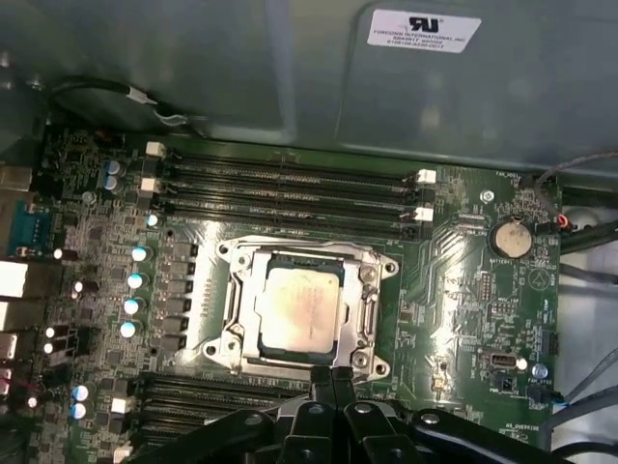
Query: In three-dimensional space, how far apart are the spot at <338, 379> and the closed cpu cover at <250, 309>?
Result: 3.2 in
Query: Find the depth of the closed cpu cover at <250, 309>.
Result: 8.2 in
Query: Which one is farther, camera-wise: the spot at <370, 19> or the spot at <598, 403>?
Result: The spot at <598, 403>
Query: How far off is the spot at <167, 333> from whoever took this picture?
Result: 8.3 in
